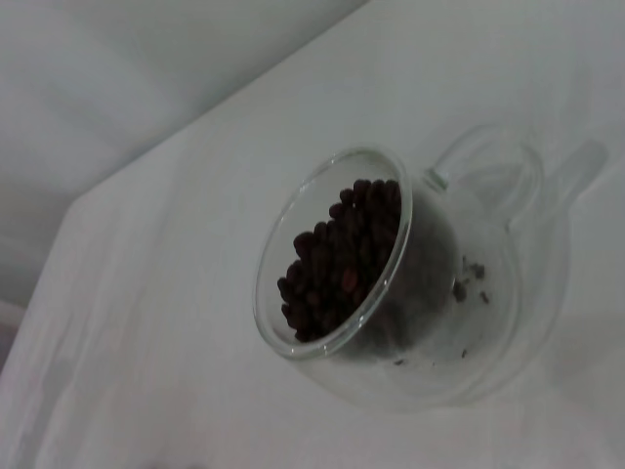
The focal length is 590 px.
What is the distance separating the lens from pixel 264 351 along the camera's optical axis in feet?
1.13

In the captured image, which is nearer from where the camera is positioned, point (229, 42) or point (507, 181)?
point (507, 181)

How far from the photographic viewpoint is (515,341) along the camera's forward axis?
223mm

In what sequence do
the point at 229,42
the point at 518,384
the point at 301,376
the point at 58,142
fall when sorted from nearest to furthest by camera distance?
the point at 518,384 → the point at 301,376 → the point at 229,42 → the point at 58,142

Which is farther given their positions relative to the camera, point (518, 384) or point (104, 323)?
point (104, 323)

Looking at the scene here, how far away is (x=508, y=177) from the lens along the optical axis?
257 millimetres

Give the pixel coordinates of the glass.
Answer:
[332,254]

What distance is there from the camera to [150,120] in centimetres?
62.9

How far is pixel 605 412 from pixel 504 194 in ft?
0.33

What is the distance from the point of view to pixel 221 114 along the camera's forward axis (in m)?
0.55

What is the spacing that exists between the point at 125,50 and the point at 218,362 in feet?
1.03

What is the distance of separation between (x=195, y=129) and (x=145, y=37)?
0.336ft

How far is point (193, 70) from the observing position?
1.791ft

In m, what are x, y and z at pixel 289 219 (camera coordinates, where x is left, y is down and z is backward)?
(0.012, -0.007, -0.249)

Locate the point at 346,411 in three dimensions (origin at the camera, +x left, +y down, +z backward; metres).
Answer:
(-0.013, 0.082, -0.276)

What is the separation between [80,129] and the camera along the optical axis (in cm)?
66.5

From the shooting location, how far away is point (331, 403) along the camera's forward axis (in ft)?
0.94

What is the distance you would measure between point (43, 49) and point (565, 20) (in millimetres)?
468

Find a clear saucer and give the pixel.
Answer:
(508,333)
